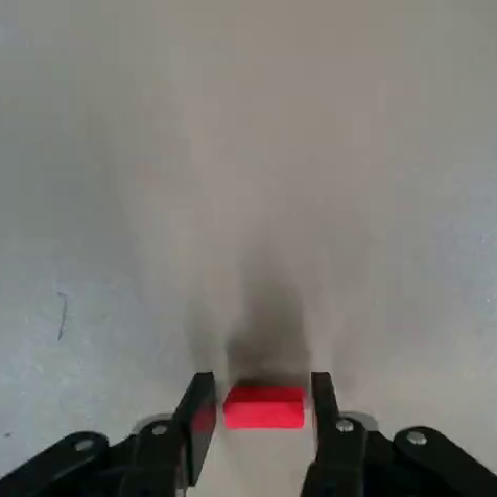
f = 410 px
How far should the jaws open to grab the red block near column 252, row 407 in mm? Answer in JSON.
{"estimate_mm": 16}
Length of the red block near column 252, row 407 in mm? Answer in JSON.
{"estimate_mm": 31}
